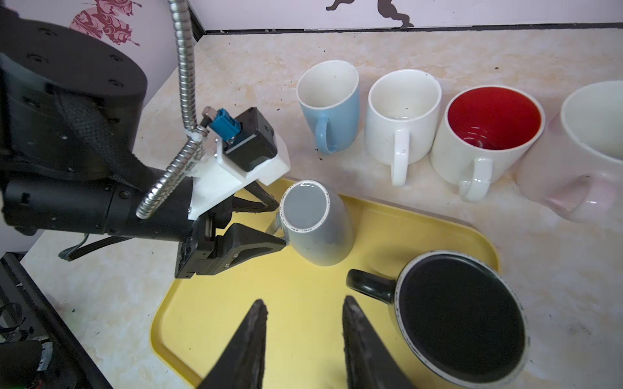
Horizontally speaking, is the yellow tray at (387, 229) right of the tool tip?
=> Yes
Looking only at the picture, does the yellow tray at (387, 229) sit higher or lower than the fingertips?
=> Higher
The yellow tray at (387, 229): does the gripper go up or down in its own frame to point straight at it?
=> down
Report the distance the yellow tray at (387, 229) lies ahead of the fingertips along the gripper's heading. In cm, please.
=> 16.8
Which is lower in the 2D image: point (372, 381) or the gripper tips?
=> Point (372, 381)
